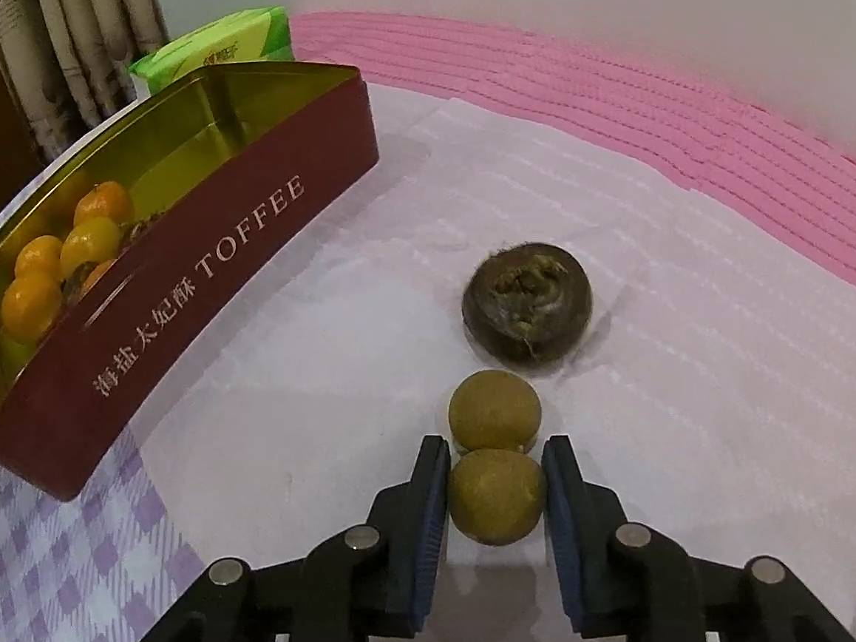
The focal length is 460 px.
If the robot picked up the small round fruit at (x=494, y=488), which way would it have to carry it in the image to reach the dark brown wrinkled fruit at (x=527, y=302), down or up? up
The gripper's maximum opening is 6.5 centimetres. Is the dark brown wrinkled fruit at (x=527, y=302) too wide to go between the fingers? no
